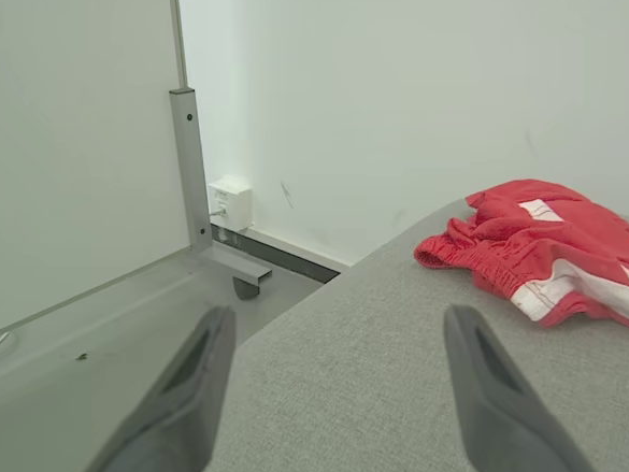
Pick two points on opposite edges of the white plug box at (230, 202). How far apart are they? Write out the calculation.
True size: about 11.1 cm
Endpoints: (229, 176), (232, 229)
Size in pixels = sqrt((232 - 229)^2 + (229 - 176)^2) = 53 px
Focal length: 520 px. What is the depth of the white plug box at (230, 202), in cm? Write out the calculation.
Depth = focal length * true size / size in pixels = 520 * 11.1 / 53 = 108.9 cm
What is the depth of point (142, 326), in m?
0.951
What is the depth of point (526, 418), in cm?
7.9
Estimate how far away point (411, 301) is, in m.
0.389
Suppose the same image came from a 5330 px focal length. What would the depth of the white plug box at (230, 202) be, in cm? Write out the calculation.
Depth = focal length * true size / size in pixels = 5330 * 11.1 / 53 = 1116.3 cm
